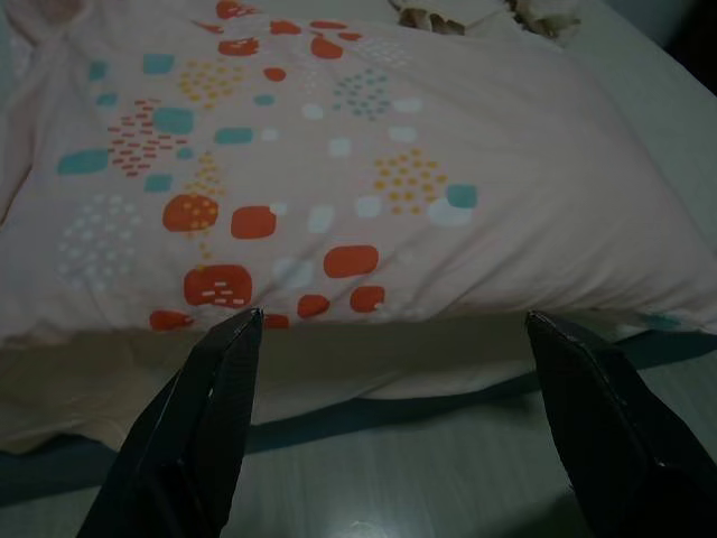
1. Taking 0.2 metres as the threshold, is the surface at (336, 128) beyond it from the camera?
Yep
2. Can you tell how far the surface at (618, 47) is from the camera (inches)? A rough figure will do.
Roughly 32 inches
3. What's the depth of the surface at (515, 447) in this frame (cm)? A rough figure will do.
Roughly 79 centimetres
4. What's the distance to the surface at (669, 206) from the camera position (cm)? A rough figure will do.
Roughly 42 centimetres
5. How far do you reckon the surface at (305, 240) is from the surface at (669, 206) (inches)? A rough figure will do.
Roughly 14 inches
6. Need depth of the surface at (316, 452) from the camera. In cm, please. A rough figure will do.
Roughly 76 centimetres
